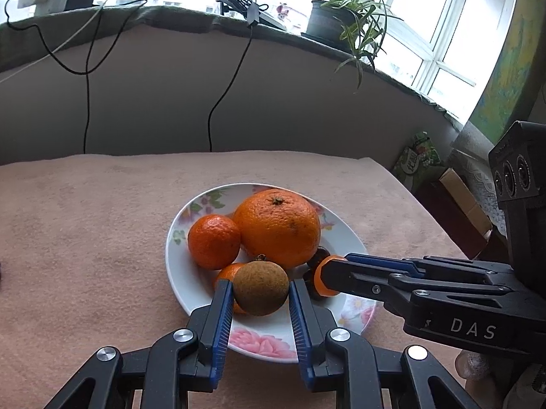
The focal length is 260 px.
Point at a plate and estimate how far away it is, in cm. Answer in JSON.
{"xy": [183, 277], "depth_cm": 16.7}
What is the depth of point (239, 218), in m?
0.204
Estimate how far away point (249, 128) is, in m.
0.494
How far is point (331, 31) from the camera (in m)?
0.456
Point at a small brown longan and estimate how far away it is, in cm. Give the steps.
Location: (261, 288)
Edges: (233, 288), (288, 288)
Apparent span = 288 - 233 = 55 px
Actual span ≈ 2.5 cm
Depth = focal length × actual span / apparent span = 260 × 2.5 / 55 = 11.8 cm
